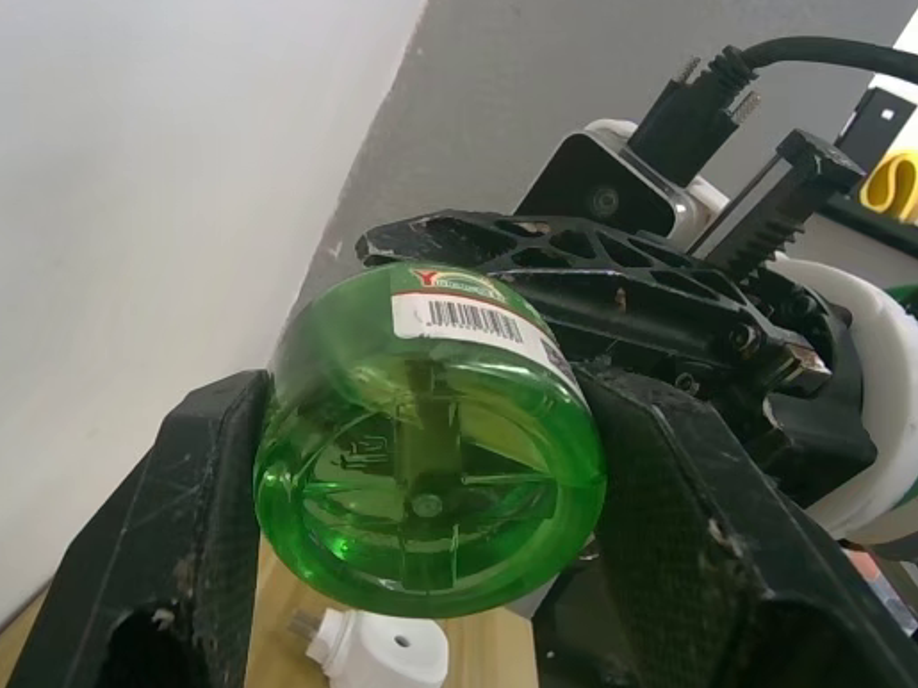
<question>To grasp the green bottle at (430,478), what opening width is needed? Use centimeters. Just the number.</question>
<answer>4.1</answer>
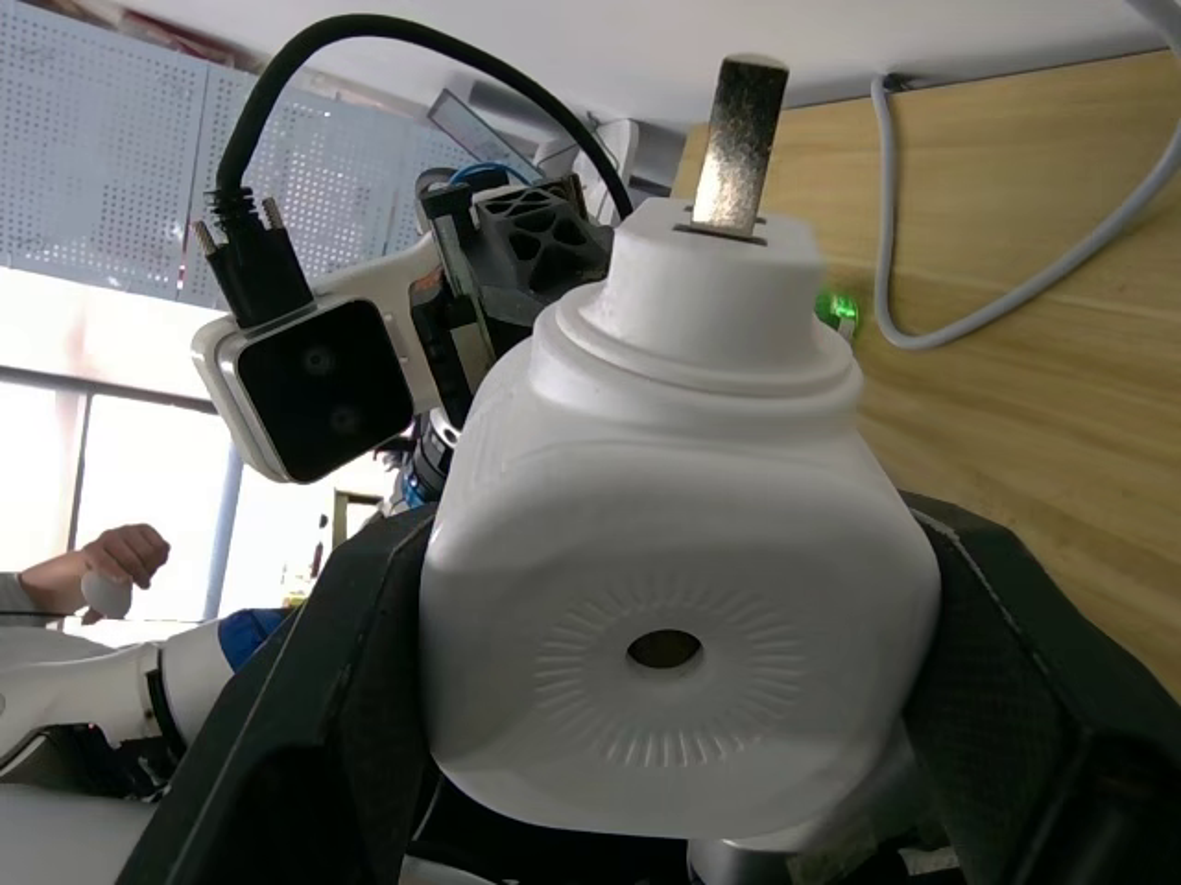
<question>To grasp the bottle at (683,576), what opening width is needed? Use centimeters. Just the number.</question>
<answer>5.0</answer>
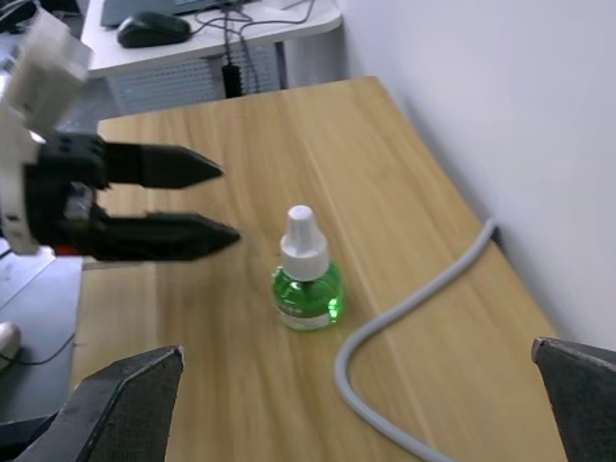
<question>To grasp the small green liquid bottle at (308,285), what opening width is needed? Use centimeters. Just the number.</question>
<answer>3.4</answer>
